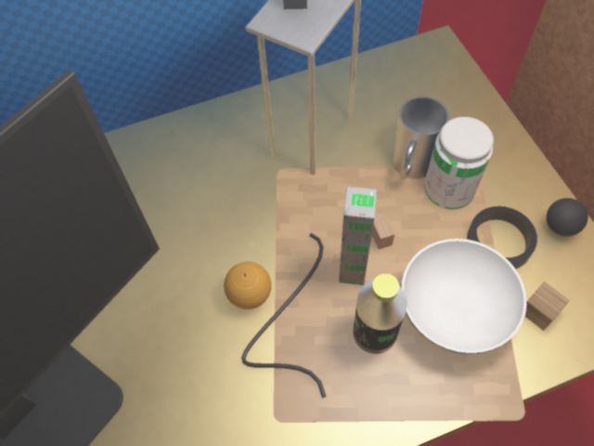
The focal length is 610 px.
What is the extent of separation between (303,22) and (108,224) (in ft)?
1.119

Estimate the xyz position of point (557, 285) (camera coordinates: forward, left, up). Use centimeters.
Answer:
(87.8, -37.3, -9.0)

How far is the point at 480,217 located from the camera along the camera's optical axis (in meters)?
0.910

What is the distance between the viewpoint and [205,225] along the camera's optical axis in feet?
3.102

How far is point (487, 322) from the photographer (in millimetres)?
845

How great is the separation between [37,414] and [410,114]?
0.675 meters

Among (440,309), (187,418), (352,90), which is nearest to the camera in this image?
(187,418)

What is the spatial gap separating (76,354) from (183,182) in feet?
1.014

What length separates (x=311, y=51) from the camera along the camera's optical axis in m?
0.737

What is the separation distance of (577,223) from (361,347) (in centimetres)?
35.7

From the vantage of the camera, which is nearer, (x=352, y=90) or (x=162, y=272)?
(x=162, y=272)

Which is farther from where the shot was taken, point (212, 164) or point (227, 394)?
point (212, 164)

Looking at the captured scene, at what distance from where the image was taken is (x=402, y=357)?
83.3cm

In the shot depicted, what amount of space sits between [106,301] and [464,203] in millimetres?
536

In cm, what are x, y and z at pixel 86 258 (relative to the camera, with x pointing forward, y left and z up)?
(71.1, 24.4, -4.1)

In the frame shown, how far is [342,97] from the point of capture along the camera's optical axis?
1.065m

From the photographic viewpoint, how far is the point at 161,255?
92.1 cm

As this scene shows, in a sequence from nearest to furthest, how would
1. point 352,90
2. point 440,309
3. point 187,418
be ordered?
point 187,418, point 440,309, point 352,90

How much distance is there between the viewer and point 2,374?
0.693 m

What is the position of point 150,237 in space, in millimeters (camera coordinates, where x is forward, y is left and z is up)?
(807, 192, -19)

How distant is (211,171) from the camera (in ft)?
3.266

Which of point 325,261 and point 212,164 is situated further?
point 212,164

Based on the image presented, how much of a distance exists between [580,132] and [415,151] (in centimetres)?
52.4
